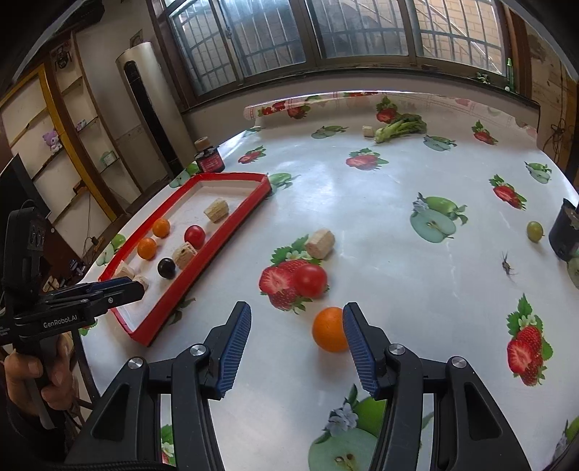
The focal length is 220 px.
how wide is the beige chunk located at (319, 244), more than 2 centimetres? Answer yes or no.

yes

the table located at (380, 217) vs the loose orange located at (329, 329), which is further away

the table

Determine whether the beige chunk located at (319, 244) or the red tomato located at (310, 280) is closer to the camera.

the red tomato

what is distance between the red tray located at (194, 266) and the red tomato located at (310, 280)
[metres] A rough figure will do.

0.14 metres

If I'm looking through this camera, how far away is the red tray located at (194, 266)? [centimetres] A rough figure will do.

25 centimetres

